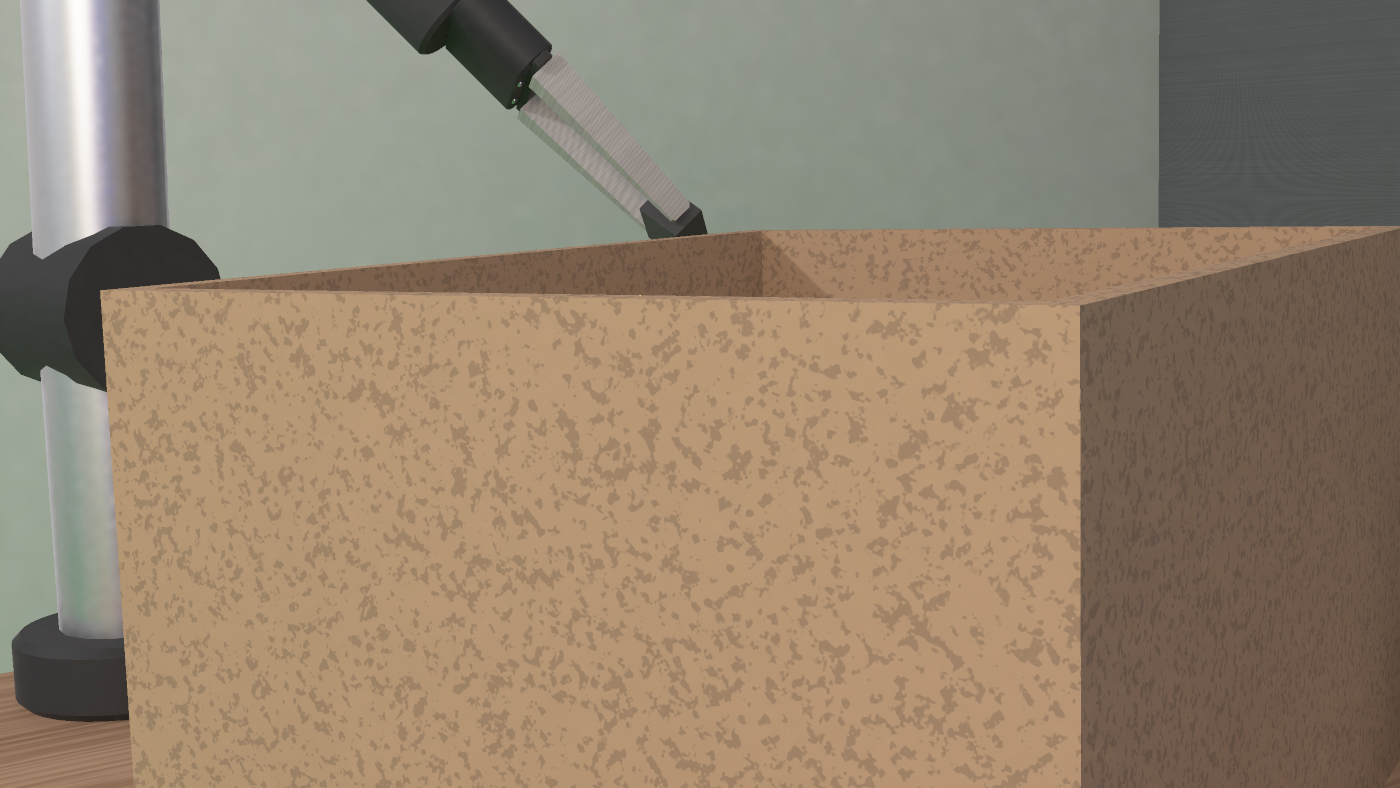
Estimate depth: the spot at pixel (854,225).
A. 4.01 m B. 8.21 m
A
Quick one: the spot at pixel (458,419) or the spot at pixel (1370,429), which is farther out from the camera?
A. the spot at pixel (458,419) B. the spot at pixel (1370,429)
B
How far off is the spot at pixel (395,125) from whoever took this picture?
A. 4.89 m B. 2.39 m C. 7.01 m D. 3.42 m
D
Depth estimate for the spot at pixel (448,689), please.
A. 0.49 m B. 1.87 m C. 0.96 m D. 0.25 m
A
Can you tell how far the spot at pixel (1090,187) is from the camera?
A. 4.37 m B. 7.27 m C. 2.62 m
A
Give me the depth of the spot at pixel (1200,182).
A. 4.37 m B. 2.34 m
A
